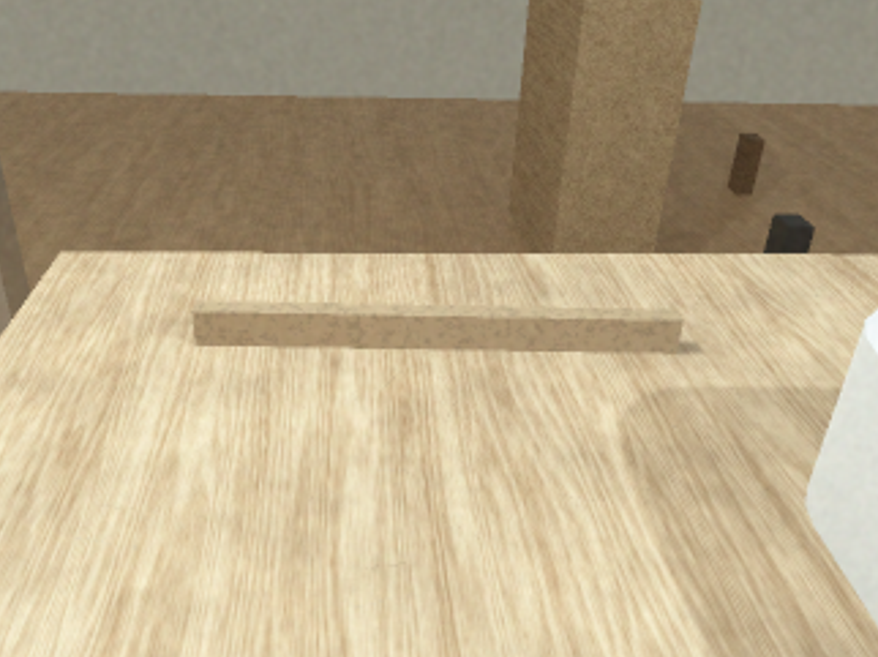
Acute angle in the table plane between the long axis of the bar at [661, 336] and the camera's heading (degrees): 86
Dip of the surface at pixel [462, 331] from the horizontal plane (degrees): 88
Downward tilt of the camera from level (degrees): 28
